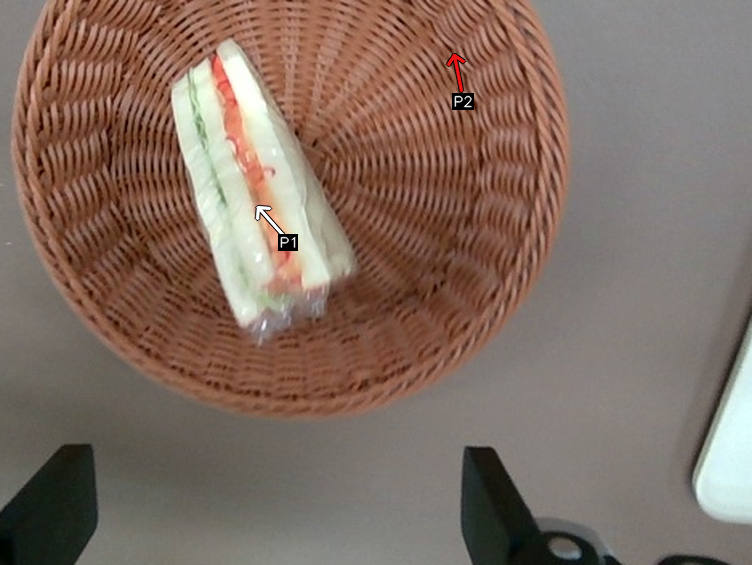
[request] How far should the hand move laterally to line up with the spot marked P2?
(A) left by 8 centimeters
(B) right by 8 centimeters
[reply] (B) right by 8 centimeters
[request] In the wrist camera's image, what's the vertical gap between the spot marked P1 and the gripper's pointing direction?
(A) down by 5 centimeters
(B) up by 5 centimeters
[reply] (B) up by 5 centimeters
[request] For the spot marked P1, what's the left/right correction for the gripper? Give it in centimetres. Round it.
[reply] Left by 2 centimeters
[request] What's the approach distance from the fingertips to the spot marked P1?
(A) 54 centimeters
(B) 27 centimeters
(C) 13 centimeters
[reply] (C) 13 centimeters
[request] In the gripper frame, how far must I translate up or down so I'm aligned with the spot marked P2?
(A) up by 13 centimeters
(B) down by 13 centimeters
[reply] (A) up by 13 centimeters
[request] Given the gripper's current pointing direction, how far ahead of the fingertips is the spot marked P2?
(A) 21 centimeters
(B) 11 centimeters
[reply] (A) 21 centimeters
